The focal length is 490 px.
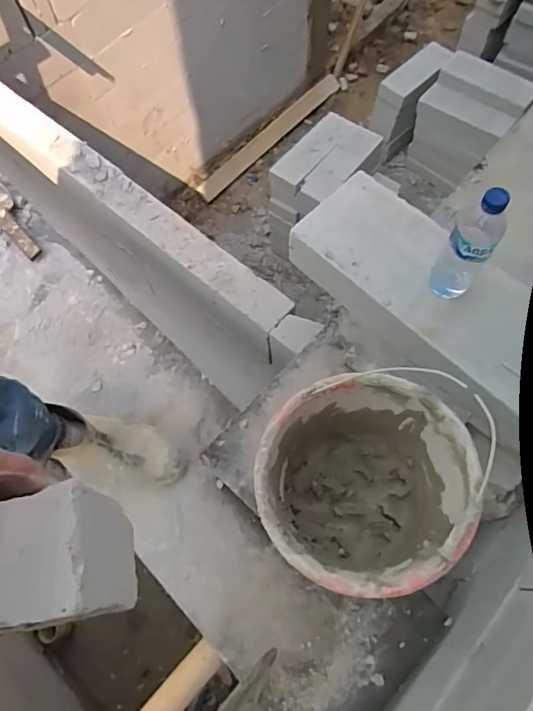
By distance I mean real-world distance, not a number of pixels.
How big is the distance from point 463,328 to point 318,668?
574 mm

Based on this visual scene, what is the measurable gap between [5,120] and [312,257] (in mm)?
1093

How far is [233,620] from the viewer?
0.783 m

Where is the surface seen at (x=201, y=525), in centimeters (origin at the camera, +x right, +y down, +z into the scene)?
(-11.1, 29.1, 83.4)

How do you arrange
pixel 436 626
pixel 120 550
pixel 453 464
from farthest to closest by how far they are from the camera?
pixel 436 626
pixel 453 464
pixel 120 550

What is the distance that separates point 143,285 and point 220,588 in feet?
3.055

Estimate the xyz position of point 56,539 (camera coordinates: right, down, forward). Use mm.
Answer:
(-134, 118, 313)

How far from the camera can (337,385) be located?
672 mm

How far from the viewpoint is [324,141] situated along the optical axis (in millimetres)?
2628

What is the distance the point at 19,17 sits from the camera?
1897 mm

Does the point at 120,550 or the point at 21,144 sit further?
the point at 21,144

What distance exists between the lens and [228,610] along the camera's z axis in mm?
789

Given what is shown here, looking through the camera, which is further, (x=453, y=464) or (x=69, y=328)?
(x=69, y=328)

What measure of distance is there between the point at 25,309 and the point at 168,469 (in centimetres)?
47.7

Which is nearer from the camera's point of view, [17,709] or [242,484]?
[242,484]

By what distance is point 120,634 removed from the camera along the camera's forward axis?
2.378 m

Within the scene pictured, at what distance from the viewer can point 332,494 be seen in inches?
30.56

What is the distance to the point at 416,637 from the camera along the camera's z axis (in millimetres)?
763

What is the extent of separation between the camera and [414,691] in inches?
28.36

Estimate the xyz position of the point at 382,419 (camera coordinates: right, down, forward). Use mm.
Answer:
(175, 97, 740)

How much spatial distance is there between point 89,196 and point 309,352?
0.770m

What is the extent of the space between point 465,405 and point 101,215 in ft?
3.286

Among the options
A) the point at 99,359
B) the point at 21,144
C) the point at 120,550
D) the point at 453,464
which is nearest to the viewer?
the point at 120,550
